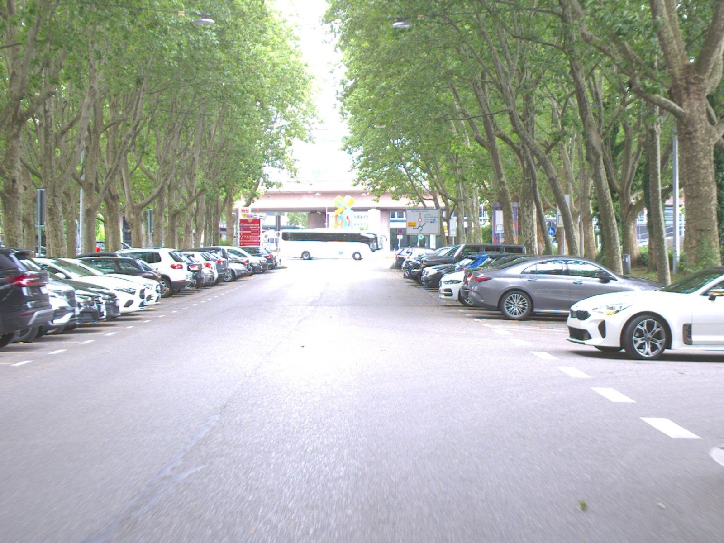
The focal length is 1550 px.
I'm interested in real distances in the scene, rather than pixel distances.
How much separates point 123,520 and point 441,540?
184 centimetres

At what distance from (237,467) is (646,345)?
39.7ft

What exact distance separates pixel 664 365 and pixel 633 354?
202cm

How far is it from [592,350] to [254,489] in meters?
15.1

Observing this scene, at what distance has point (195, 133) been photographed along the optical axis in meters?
76.5

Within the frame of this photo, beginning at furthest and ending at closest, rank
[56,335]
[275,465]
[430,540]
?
1. [56,335]
2. [275,465]
3. [430,540]

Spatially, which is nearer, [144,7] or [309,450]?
[309,450]

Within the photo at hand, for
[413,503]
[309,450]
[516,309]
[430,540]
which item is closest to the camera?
[430,540]

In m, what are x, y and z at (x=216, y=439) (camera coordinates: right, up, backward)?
(-1.16, -1.32, -12.31)

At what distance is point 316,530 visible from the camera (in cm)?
829

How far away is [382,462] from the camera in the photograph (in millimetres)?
11104

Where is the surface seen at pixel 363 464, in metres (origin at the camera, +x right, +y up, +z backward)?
(0.01, -1.35, -10.92)

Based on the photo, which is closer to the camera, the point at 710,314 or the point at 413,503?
the point at 413,503

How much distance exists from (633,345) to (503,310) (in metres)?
11.8

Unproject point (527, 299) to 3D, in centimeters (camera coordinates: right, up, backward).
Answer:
(357, -60, -3337)

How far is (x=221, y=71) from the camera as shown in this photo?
64.6m

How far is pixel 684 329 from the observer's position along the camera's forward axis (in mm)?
21823

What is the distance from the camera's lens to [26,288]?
77.2ft

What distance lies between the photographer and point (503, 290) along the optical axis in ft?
110

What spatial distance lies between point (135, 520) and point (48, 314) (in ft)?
49.9

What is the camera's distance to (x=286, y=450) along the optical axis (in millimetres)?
11601

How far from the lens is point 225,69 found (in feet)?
215

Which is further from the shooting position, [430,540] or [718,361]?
[718,361]
